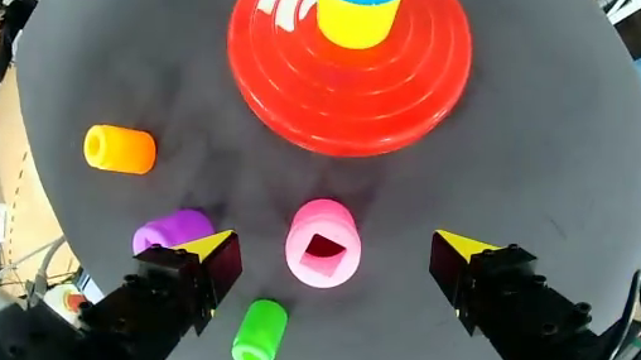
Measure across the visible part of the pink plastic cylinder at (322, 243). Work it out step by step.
True size ≈ 3.3 cm
Edges: (285, 243), (360, 243)
Size in pixels = 360 - 285 = 75 px
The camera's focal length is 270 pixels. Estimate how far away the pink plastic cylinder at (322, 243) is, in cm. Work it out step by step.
Distance = focal length · true size / size in pixels = 270 · 3.3 / 75 = 11.9 cm
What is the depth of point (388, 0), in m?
0.114
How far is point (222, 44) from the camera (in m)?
0.175
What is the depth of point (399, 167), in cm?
17.0
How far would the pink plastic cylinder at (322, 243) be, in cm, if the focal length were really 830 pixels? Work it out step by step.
Distance = focal length · true size / size in pixels = 830 · 3.3 / 75 = 36.5 cm
